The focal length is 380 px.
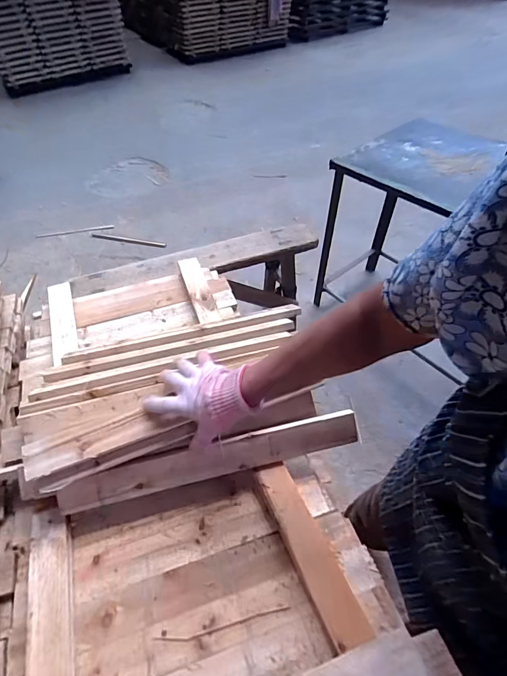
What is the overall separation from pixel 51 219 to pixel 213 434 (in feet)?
6.825

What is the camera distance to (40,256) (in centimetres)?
194.6

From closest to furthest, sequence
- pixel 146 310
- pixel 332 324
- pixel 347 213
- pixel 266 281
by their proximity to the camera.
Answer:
pixel 332 324 < pixel 146 310 < pixel 266 281 < pixel 347 213

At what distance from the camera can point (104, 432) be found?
1.951ft

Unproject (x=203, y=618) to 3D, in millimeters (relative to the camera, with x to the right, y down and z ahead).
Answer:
(-76, 372, 569)

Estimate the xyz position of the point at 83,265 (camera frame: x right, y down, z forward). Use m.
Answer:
(-0.931, -0.405, 1.920)

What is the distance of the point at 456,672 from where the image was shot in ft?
1.719

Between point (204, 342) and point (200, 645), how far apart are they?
1.445 feet

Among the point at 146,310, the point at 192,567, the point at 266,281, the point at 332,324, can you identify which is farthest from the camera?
the point at 266,281

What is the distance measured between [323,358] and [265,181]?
220.1 cm

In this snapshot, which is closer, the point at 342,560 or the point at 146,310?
the point at 342,560

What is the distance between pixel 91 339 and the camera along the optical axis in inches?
32.89

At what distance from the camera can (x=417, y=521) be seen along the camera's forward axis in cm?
66.2

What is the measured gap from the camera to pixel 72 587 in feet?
1.835

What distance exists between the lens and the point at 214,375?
58.9 cm

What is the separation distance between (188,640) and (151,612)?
59mm

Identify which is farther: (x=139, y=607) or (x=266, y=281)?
(x=266, y=281)

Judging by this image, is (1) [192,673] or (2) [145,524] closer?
(1) [192,673]

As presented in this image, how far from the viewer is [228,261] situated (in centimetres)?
137.6

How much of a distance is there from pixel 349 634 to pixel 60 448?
45.3cm

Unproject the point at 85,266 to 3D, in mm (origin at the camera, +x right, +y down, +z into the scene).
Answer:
(-919, -399, 1925)

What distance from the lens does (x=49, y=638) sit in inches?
20.14

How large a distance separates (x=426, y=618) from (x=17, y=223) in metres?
2.392
